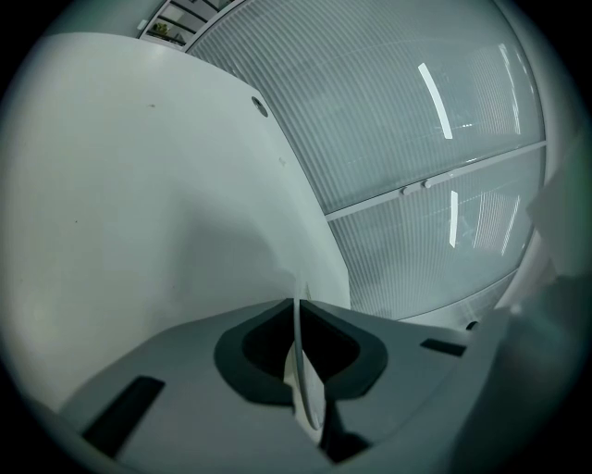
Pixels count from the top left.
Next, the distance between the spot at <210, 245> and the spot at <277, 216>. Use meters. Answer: Estimated: 0.121 meters.
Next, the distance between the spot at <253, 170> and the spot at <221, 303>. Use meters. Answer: Estimated: 0.171 meters.
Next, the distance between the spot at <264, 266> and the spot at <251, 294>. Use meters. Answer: Estimated: 0.037 meters.
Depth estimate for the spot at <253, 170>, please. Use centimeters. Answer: Maybe 18.5 centimeters.
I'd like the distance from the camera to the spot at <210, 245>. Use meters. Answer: Roughly 0.102 meters.
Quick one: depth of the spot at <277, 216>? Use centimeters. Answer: About 21.0 centimeters from the camera.
